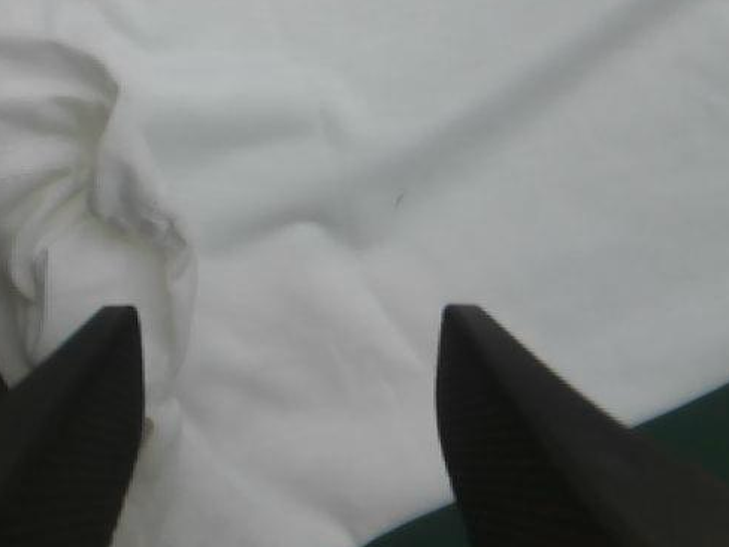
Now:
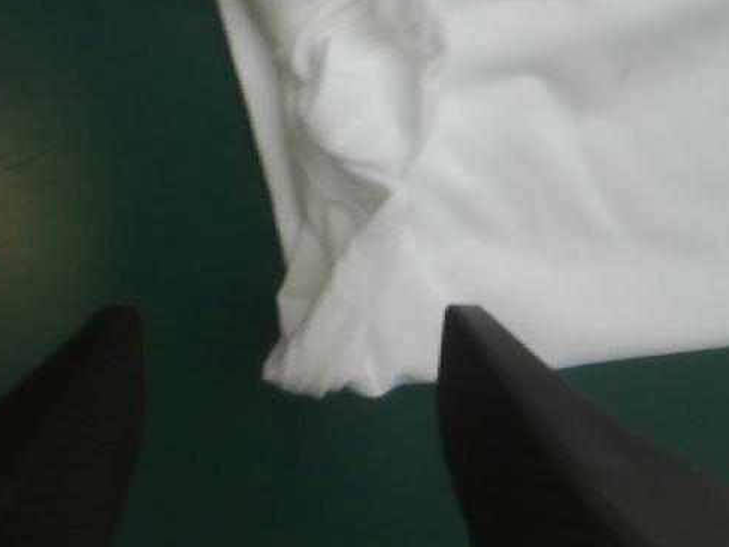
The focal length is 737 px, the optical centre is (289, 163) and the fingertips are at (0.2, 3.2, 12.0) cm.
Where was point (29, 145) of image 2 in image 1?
out of view
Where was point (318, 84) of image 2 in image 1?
[46, 303]
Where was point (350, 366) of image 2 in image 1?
out of view
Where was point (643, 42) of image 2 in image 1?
[413, 164]
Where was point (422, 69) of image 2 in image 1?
[165, 267]
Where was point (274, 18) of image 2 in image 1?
out of view
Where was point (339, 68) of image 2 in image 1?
[67, 280]
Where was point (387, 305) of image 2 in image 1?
[179, 538]
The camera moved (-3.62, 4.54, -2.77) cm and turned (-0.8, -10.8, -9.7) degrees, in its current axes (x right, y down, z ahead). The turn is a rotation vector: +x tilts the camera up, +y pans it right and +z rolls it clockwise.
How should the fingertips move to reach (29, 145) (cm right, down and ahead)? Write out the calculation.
Same point in image 1: out of view, so can't triangulate
Depth by eye ≈ 23.9 cm
Right of the camera = (x − centre x) × depth ÷ focal length = (29 − 289) × 23.9 ÷ 737 = -8.4 cm
Down from the camera = (y − centre y) × depth ÷ focal length = (145 − 163) × 23.9 ÷ 737 = -0.6 cm
From the fingertips = (right, down, depth) − fingertips = (-8.4, -0.6, 23.9) − (0.2, 3.2, 12.0) = (-8.6, -3.8, 11.9) cm
Between the fingers? no
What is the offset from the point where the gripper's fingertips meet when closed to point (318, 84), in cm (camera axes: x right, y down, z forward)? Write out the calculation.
Same point in image 1: (46, 303)
Lens distortion: small
Corrected for the turn = (46, 303) rotated by (0.8, 10.8, 9.7) degrees = (174, 257)
Shift in y = 257 − 84 = 173 px
Pixels from centre = 257 − 163 = 94 px
Depth = (focal length × move down − pixels from centre × move ahead) ÷ shift = (737 × 4.54 − 94 × (-2.77)) ÷ 173 = (3345.98 − (-260.38)) ÷ 173 = 3606.36 ÷ 173 = 20.8 cm
Right of the camera = (x − centre x) × depth ÷ focal length = (318 − 289) × 20.8 ÷ 737 = 0.8 cm
Down from the camera = (y − centre y) × depth ÷ focal length = (84 − 163) × 20.8 ÷ 737 = -2.2 cm
From the fingertips = (right, down, depth) − fingertips = (0.8, -2.2, 20.8) − (0.2, 3.2, 12.0) = (0.6, -5.4, 8.8) cm
Between the fingers? no
